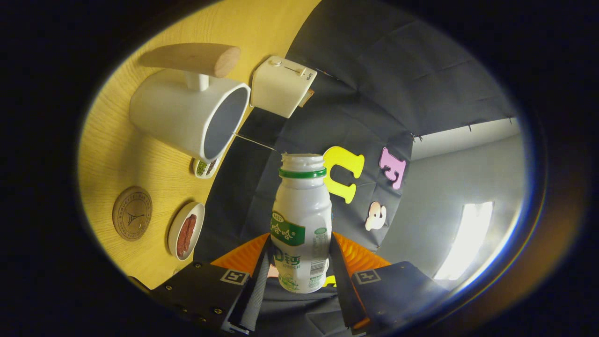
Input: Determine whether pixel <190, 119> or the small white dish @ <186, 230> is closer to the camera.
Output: pixel <190, 119>
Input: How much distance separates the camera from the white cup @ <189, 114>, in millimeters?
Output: 72 mm
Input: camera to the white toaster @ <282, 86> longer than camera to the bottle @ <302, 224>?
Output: yes
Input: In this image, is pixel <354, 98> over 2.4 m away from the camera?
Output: no
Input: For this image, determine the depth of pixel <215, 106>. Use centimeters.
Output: 7.7 cm
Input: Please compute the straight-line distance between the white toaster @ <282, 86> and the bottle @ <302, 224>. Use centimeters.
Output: 45.7 cm
